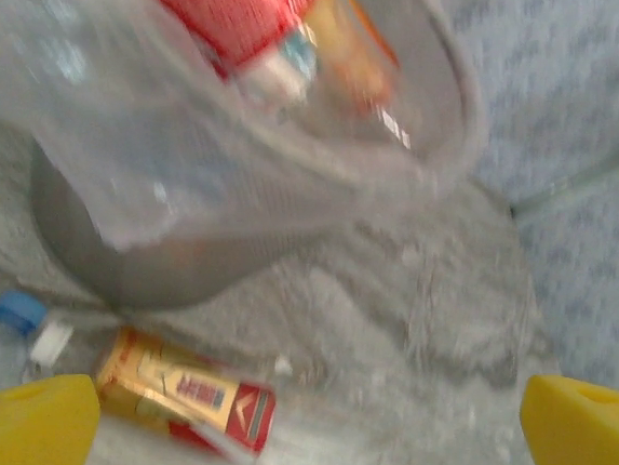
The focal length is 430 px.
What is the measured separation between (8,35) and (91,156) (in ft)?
0.143

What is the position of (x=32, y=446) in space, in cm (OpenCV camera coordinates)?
(-4.8, 3.7, 7.2)

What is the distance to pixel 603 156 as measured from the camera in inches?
32.56

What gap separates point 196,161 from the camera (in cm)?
15.6

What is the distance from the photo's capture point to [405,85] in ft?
1.055

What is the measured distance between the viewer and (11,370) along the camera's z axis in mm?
301

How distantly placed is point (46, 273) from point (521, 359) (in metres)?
0.689

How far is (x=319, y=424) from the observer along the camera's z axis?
0.429 m

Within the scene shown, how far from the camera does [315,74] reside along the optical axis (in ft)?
0.806

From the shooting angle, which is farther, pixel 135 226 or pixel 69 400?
pixel 135 226

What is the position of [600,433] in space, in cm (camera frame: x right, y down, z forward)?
(4.8, 3.3, 7.0)

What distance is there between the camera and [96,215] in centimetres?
17.0

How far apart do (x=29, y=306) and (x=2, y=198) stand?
117 mm

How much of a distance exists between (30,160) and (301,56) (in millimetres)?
283

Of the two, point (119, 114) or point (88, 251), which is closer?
point (119, 114)

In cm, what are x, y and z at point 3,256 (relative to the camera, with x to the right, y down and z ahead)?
(-24.4, 1.9, 33.0)

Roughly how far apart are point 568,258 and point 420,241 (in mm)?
406

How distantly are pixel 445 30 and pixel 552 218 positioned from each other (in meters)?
0.752

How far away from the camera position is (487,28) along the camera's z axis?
1.877 ft

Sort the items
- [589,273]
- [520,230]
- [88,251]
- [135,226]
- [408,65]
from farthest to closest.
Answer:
[520,230] → [589,273] → [408,65] → [88,251] → [135,226]

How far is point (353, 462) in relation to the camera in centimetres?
43.4

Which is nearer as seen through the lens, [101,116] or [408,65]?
[101,116]

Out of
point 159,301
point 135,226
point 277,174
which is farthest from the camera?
point 159,301
